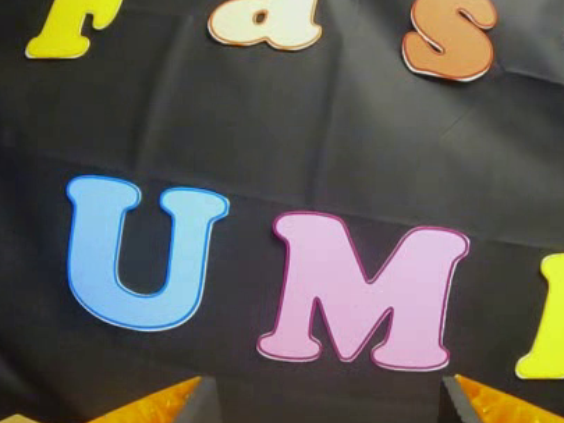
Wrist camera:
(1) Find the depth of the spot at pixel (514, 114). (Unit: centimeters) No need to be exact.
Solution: It's roughly 84 centimeters from the lens.
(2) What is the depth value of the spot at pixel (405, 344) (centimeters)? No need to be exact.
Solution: I'd say 78 centimeters.
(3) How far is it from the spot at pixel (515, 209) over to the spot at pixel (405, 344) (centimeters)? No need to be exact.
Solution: 37 centimeters or so.
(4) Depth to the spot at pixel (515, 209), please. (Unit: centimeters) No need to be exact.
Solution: About 81 centimeters from the camera.
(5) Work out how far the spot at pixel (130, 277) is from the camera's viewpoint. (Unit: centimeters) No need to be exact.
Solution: Roughly 85 centimeters from the viewpoint.
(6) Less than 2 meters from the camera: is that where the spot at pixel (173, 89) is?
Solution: Yes.
